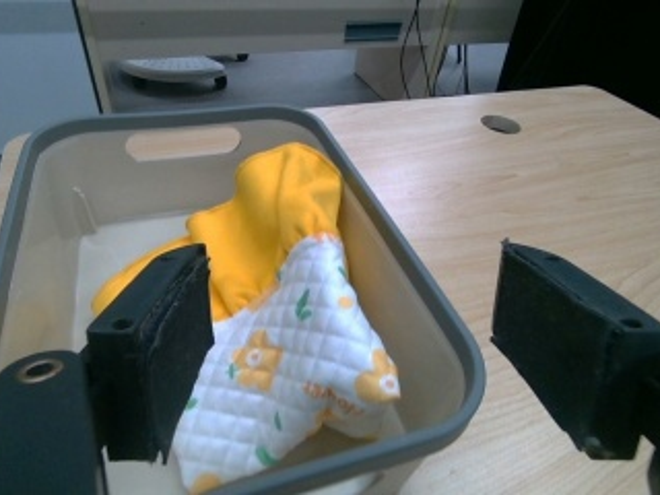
Which is farther away in this picture, the spot at pixel x=234, y=23 or the cloth at x=283, y=310? Return JSON.
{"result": "spot at pixel x=234, y=23"}
Can you tell how far the spot at pixel x=425, y=232 is from the camera in centimeters? Return JSON.
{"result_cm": 39}
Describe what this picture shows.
Two black gripper fingers are above a table and a pale plastic bin with a grey rim, which holds a yellow and white flower-patterned cloth item.
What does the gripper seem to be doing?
It seems to be picking up a fabric item from a container or placing it there.
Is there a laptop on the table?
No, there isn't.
